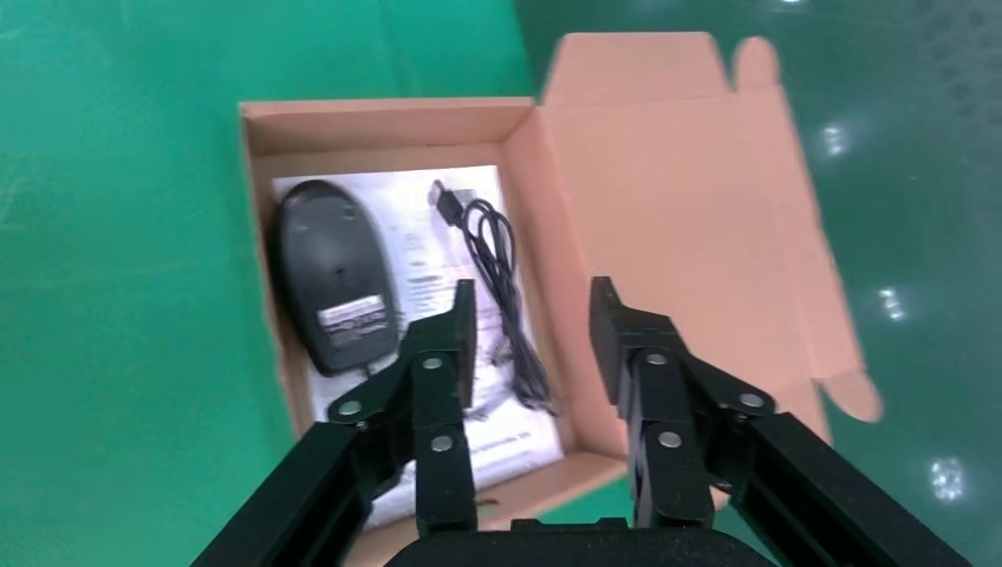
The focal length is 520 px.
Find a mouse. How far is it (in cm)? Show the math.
Pixel: (329, 259)
Endpoints: (304, 182), (360, 367)
Size in pixels = sqrt((360 - 304)^2 + (367 - 182)^2) = 193 px
Real size ≈ 10.8 cm
Distance from the camera = focal length * real size / size in pixels = 520 * 10.8 / 193 = 29.1 cm
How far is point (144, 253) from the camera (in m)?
0.272
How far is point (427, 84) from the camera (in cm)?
36.8
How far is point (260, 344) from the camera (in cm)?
28.7
